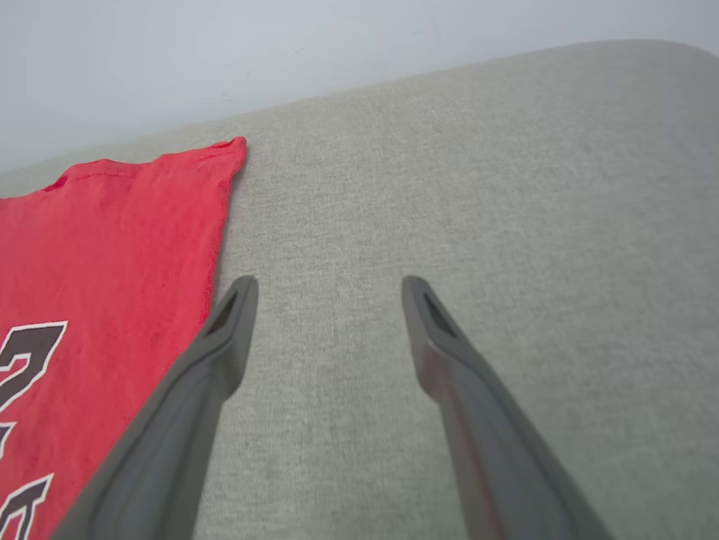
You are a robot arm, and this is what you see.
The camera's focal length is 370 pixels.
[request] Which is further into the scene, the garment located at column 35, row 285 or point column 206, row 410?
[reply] The garment located at column 35, row 285
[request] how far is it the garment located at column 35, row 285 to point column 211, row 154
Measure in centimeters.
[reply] Approx. 15.1 cm
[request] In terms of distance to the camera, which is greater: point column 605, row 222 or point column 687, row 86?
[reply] Point column 687, row 86
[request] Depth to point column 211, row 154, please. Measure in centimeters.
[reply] Approx. 27.0 cm
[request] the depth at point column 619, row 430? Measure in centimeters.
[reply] Approx. 14.3 cm
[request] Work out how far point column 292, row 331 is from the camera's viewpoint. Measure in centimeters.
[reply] Approx. 17.8 cm
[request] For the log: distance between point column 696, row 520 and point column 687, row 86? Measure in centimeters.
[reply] Approx. 28.0 cm
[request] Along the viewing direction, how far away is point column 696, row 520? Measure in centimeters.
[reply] Approx. 12.6 cm
